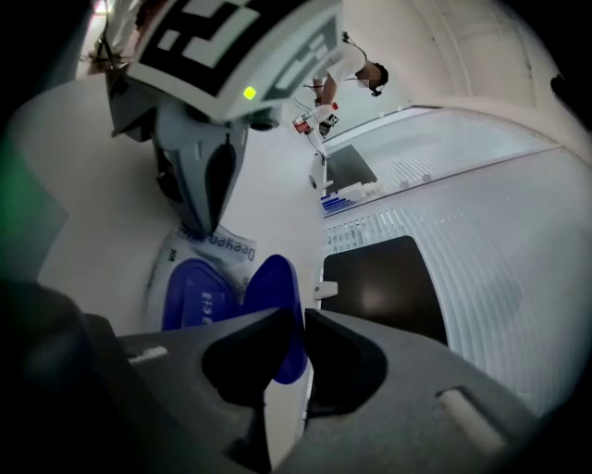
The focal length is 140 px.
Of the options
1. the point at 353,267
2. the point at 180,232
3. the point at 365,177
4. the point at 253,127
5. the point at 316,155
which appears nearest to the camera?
the point at 253,127

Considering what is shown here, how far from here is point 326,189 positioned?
0.67 metres

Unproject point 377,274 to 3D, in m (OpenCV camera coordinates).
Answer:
(0.177, 0.085, 0.276)

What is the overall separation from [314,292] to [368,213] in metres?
0.31

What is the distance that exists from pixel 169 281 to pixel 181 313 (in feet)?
0.10

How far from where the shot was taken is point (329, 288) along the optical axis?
1.047ft

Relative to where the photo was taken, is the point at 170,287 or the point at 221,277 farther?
the point at 221,277

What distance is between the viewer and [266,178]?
30.5 centimetres

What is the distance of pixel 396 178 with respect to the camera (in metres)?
0.46

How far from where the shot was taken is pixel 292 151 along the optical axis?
19.68 inches

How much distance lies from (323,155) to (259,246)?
985 mm

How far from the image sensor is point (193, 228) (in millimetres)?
118

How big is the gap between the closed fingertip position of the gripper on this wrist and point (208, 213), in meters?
0.10

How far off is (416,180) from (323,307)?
20.87 inches

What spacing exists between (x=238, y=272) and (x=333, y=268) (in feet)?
0.87

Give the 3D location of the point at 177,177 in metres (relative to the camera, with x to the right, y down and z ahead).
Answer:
(-0.072, -0.035, 0.065)

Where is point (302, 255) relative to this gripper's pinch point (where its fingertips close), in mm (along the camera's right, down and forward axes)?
(19, -4, 230)

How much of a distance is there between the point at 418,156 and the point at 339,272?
63.4cm

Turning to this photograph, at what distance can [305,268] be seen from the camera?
334mm

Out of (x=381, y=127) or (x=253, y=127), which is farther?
(x=381, y=127)

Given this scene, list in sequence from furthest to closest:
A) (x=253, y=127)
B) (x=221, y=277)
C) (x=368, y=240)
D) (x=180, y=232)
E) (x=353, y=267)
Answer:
1. (x=368, y=240)
2. (x=353, y=267)
3. (x=221, y=277)
4. (x=180, y=232)
5. (x=253, y=127)

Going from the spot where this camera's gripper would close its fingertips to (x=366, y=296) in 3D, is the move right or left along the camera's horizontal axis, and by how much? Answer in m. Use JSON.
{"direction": "right", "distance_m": 0.152}

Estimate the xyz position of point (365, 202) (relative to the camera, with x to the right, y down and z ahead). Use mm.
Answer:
(252, -124, 476)

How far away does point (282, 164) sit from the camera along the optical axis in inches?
15.35

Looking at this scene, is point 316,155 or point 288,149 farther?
point 316,155

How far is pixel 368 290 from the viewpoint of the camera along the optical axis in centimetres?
26.6

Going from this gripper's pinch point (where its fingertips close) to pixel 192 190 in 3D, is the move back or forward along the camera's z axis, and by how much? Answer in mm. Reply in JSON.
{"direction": "back", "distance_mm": 28}
